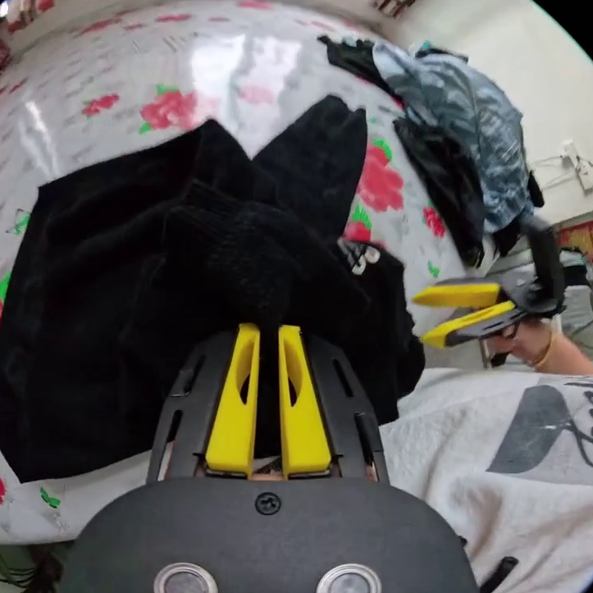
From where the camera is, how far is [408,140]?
0.45 m

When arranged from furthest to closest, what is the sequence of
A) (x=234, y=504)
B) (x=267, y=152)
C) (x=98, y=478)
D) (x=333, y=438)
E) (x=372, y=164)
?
(x=372, y=164) → (x=267, y=152) → (x=98, y=478) → (x=333, y=438) → (x=234, y=504)

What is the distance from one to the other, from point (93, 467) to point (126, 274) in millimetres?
213

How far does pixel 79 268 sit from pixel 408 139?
2.146 ft

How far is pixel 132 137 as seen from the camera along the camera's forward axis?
0.780 feet

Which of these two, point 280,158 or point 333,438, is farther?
point 280,158

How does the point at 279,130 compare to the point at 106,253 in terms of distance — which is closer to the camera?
the point at 106,253

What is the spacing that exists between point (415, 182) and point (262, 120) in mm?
326

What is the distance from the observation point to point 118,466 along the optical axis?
149 millimetres

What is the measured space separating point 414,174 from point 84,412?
66.8cm

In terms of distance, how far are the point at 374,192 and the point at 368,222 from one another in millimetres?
71

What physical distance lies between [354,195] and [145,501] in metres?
0.40

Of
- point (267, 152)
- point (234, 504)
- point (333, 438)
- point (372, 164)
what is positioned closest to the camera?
point (234, 504)

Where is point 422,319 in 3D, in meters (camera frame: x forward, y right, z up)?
(0.356, 0.213, -0.033)

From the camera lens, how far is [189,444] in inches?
2.17

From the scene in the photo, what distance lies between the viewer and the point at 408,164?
0.44m

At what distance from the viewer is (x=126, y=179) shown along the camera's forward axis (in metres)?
0.19

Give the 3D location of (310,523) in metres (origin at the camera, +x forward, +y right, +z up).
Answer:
(0.036, 0.005, -0.052)

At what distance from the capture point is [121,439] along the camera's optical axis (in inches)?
5.98

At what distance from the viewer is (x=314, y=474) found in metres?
0.06

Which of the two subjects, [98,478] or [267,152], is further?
[267,152]

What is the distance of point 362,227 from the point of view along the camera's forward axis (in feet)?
1.11

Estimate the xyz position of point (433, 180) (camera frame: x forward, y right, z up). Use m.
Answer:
(0.430, 0.304, 0.259)
